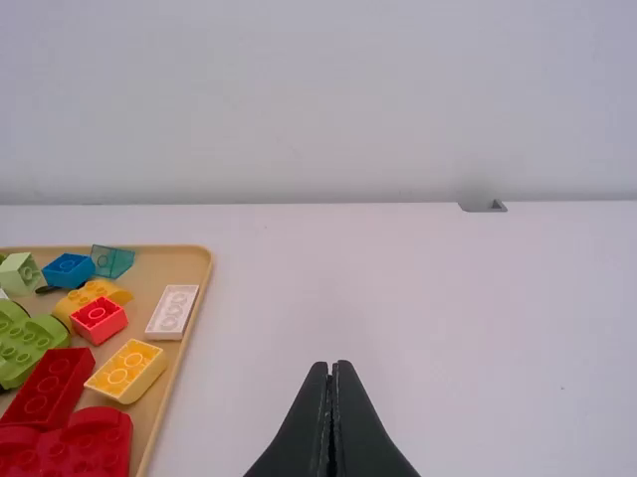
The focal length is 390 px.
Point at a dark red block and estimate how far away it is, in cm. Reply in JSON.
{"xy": [45, 401], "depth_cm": 26.5}
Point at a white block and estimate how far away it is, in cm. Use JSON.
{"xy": [169, 320], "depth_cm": 35.2}
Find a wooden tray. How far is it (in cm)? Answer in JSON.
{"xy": [162, 265], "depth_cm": 43.2}
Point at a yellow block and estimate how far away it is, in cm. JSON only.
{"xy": [137, 363], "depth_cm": 29.4}
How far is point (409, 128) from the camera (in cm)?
54.5
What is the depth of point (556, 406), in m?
0.295
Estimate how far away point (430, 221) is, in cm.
52.9
